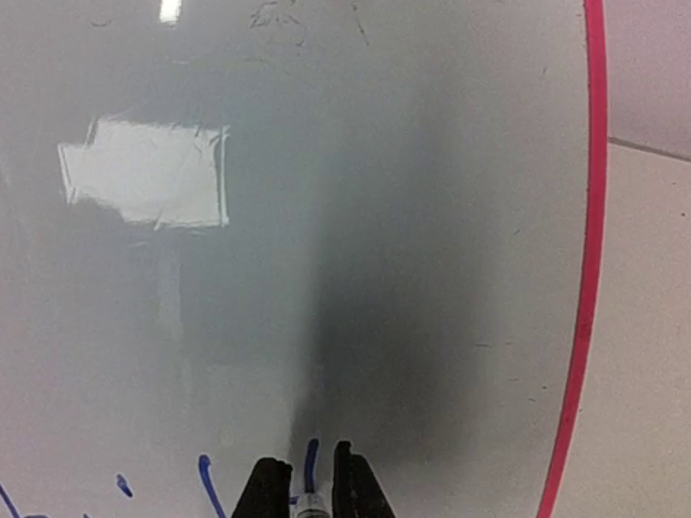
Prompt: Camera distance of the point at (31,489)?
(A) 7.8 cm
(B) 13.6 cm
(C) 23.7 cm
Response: (B)

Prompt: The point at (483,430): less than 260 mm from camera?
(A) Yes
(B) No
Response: (A)

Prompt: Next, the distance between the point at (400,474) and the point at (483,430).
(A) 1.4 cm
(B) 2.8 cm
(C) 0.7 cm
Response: (B)

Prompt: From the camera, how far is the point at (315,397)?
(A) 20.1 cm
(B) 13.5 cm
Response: (B)

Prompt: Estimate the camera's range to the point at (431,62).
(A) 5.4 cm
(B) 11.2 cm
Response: (B)

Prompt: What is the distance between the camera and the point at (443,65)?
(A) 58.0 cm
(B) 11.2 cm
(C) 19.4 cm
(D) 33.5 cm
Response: (B)

